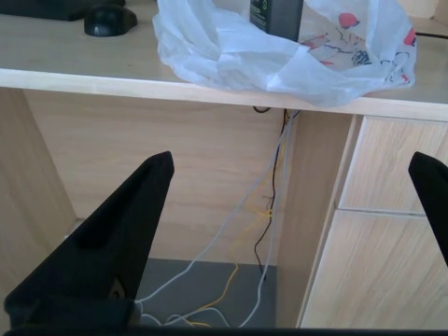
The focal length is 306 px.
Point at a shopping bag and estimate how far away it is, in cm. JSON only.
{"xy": [282, 51], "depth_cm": 20.0}
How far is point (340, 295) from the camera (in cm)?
51.6
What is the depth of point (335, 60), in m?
0.35
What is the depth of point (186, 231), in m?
1.12
